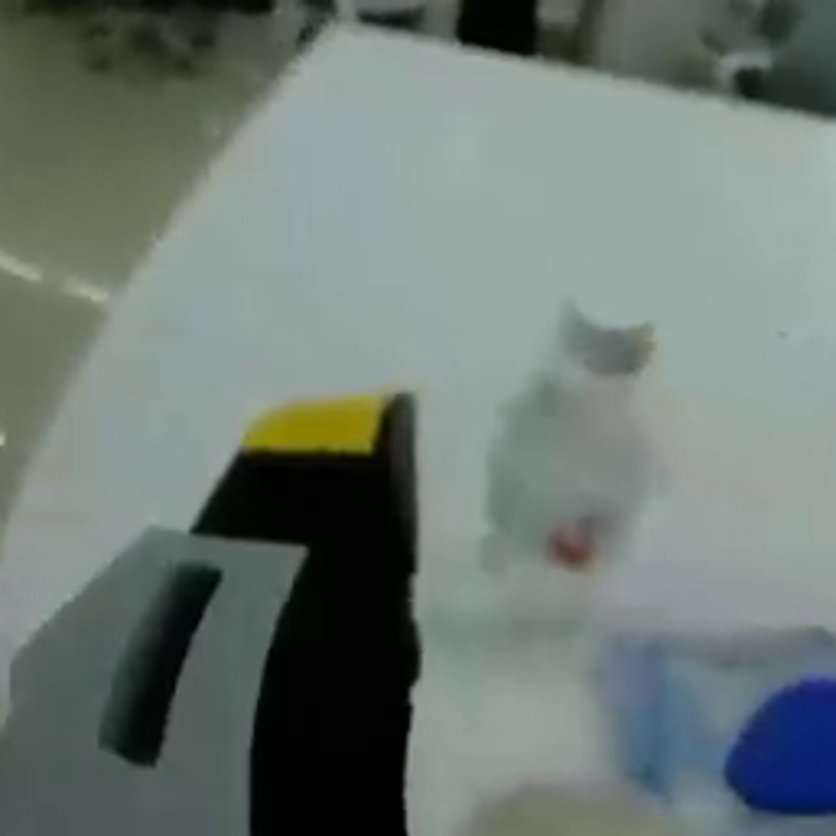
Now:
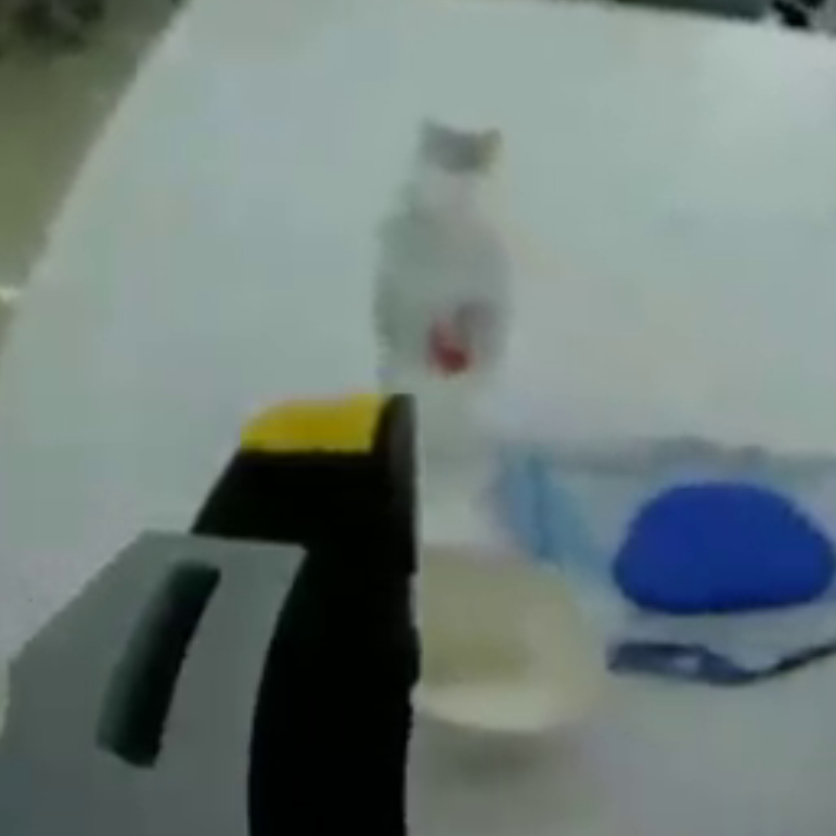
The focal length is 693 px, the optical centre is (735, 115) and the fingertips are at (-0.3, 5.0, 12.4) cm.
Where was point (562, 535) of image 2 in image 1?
[676, 726]
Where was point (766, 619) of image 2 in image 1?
out of view
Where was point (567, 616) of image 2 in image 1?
out of view
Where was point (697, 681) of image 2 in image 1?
out of view
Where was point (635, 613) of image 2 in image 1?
[747, 815]
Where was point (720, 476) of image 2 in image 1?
out of view
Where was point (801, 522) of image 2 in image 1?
out of view
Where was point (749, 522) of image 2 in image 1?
out of view
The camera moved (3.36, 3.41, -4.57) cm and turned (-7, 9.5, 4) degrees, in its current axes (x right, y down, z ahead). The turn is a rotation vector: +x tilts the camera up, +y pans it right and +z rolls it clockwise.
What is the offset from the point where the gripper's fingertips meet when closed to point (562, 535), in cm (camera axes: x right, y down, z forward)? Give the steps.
Same point in image 1: (676, 726)
Lens distortion: too large to triangulate
Estimated depth ~ 25.5 cm
Right of the camera ~ -7.6 cm
Down from the camera ~ 18.3 cm
From the fingertips = (right, down, depth) - fingertips = (-7.6, 18.3, 25.5) - (-0.3, 5.0, 12.4) = (-7.3, 13.3, 13.1) cm
Is that point where the fingertips would close? no
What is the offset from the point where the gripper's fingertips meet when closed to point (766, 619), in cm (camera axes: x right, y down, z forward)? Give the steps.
Same point in image 1: out of view, so can't triangulate
Estimated depth ~ 25.2 cm
Right of the camera ~ 1.4 cm
Down from the camera ~ 22.8 cm
From the fingertips = (right, down, depth) - fingertips = (1.4, 22.8, 25.2) - (-0.3, 5.0, 12.4) = (1.7, 17.8, 12.8) cm
Is that point where the fingertips would close? no
